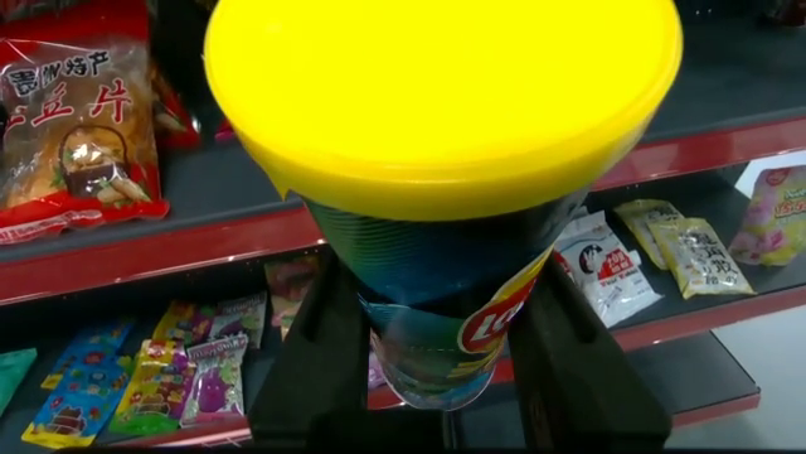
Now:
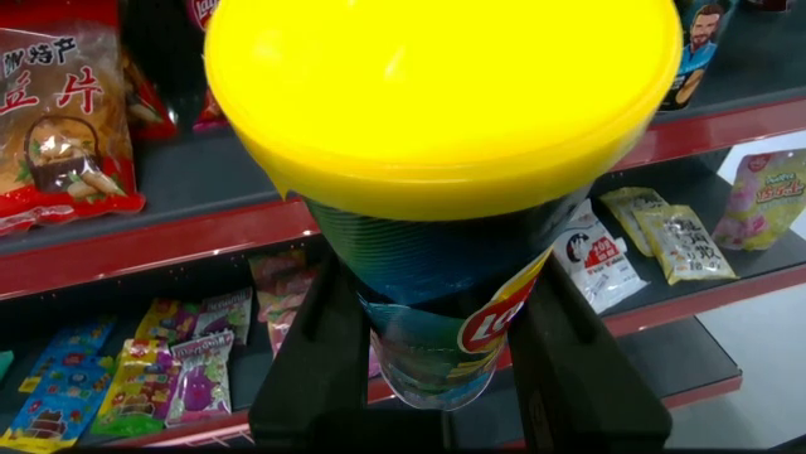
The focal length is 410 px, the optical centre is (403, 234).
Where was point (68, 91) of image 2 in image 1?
[100, 101]
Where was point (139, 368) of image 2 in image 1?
[155, 369]
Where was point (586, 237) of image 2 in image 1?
[599, 249]
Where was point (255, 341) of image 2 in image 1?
[268, 345]
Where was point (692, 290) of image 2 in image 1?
[707, 305]
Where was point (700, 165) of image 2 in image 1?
[717, 180]
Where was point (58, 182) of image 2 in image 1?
[89, 188]
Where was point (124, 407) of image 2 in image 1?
[140, 406]
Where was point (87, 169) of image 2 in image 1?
[116, 176]
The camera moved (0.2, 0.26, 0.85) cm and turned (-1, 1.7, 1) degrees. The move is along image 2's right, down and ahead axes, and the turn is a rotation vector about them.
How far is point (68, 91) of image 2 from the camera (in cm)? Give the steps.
Match in image 1: (100, 101)
Lens distortion: small
Corrected for the turn = (100, 101) rotated by (1, -1.7, -1) degrees = (76, 95)
Disparity in x = 76 − 68 = 8 px, too small to triangulate
Depth by eye ≈ 39.6 cm
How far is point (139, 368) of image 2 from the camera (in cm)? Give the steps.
Match in image 1: (155, 369)
Lens distortion: small
Corrected for the turn = (155, 369) rotated by (1, -1.7, -1) degrees = (142, 368)
Disparity in x = 142 − 139 = 3 px, too small to triangulate
Depth by eye ≈ 72.1 cm
